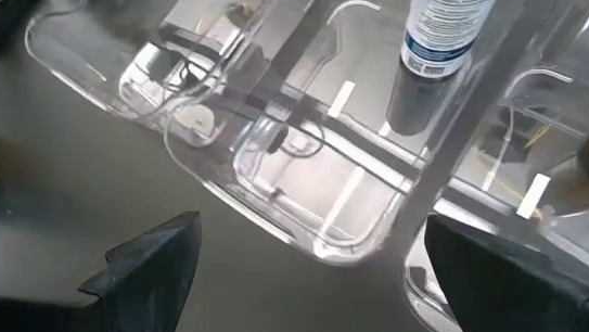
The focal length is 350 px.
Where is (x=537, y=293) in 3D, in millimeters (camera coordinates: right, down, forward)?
(46, 24, 67)

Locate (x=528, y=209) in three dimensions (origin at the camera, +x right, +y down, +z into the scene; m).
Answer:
(0.191, 0.036, 0.292)

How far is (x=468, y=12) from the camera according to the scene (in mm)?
232

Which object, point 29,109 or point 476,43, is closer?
point 476,43

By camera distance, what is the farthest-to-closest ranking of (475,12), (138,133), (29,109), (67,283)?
(29,109), (138,133), (475,12), (67,283)

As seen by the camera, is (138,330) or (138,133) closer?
(138,330)

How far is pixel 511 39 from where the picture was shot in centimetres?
32.9

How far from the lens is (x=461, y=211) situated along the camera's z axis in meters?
0.300

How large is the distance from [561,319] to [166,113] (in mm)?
375

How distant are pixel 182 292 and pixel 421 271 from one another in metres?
0.249

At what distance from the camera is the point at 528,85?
31.6 centimetres

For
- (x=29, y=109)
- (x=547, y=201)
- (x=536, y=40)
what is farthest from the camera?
(x=29, y=109)

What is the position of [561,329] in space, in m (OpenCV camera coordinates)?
(0.047, 0.029, 0.063)

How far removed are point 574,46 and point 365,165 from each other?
0.214 m

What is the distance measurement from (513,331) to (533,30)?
348 mm

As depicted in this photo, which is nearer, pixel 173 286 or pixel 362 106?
pixel 173 286

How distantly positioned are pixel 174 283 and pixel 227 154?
0.272 metres

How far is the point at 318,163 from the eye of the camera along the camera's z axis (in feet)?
1.090

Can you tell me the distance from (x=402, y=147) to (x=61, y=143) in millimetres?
376

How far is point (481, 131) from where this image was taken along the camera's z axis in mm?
313

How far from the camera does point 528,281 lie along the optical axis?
0.069 meters

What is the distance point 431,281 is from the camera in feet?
0.951

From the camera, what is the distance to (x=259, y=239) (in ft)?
1.064
